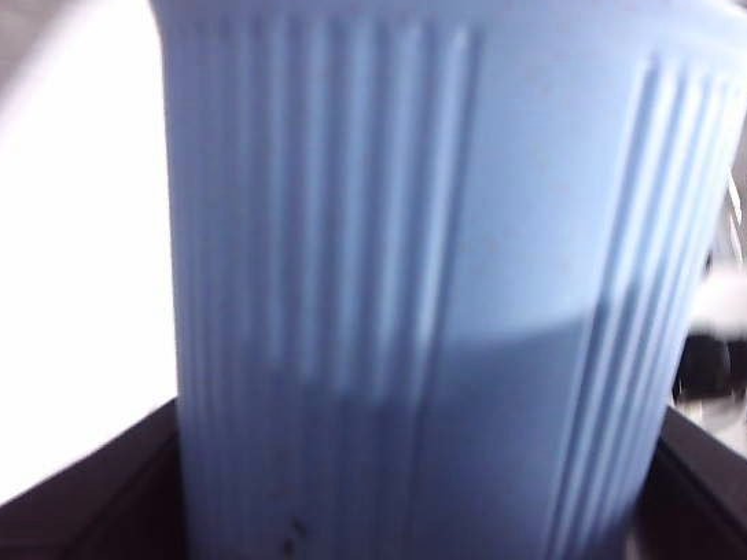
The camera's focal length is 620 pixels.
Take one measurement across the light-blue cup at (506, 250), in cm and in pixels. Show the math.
Physical size: about 5.9 cm
Edges: (173, 250), (705, 250)
Size in pixels = 705 - 173 = 532 px
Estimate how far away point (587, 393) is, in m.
0.07
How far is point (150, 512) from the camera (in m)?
0.08
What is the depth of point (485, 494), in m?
0.07
